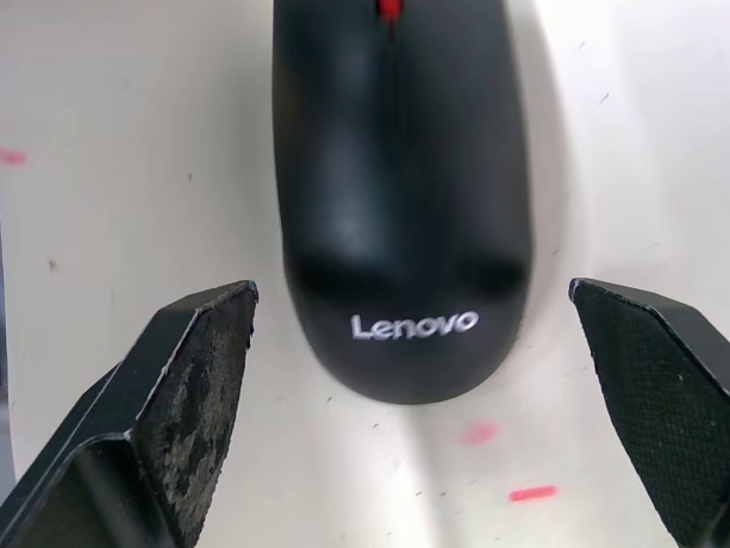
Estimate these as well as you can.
**Question:** Which one is less deep in the scene, the surface at (88, 462) or the surface at (25, 386)?
**Answer:** The surface at (88, 462)

**Question:** What's the depth of the surface at (635, 404) in this frame?
**Answer:** 78 millimeters

**Question:** From where this photo was taken, how far away is the surface at (36, 361)?
**Answer:** 134 millimeters

